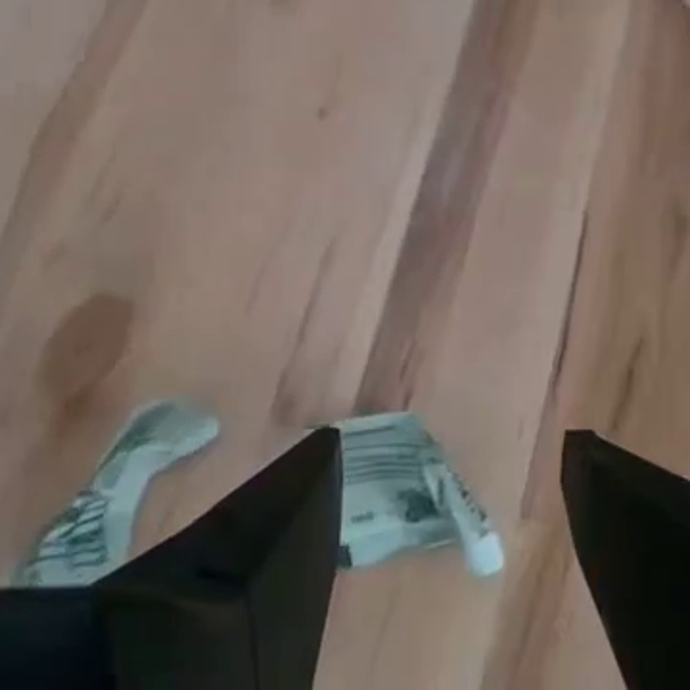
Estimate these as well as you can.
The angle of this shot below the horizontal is 76°.
